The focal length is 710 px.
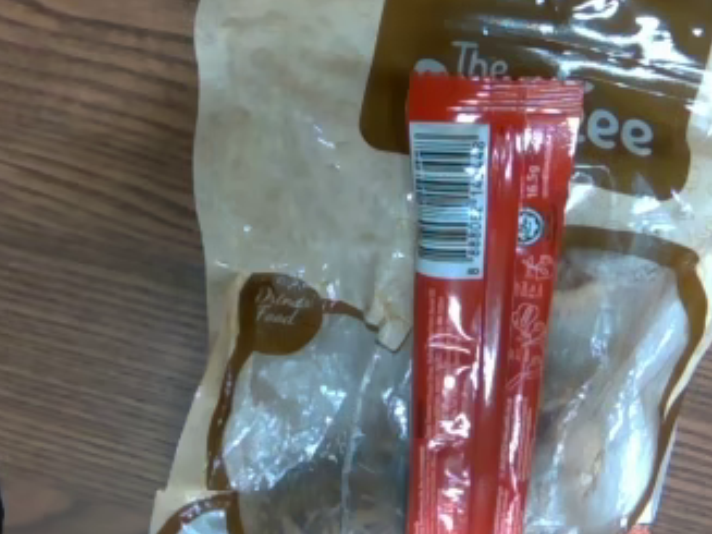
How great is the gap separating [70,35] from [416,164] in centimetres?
9.9

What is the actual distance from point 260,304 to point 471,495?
7.0 centimetres

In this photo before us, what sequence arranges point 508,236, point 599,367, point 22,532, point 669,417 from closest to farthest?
point 508,236 < point 599,367 < point 669,417 < point 22,532

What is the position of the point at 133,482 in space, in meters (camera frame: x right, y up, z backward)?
(-0.070, -0.068, -0.227)

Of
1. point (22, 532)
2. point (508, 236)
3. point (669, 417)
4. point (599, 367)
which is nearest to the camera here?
point (508, 236)

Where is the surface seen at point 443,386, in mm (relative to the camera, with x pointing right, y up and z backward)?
(20, -27, -162)

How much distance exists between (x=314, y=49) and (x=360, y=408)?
8.9 centimetres

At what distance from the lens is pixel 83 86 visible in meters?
0.182

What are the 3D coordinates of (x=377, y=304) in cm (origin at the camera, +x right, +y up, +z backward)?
(0.5, -0.9, -16.8)

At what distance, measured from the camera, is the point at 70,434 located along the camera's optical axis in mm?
223

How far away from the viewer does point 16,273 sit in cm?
20.4

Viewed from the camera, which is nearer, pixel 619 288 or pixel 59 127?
pixel 619 288

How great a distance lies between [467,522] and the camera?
0.175 metres

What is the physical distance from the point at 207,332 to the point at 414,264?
0.077 m

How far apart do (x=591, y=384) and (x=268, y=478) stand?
87mm

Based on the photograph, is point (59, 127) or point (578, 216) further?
point (59, 127)

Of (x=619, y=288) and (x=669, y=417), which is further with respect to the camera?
(x=669, y=417)

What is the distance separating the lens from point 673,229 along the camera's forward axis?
0.493 ft

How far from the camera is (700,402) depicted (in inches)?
7.68

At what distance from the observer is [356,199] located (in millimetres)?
157

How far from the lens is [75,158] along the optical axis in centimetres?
18.9

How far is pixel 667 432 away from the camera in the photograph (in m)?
0.188

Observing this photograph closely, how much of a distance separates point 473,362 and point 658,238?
0.157 feet
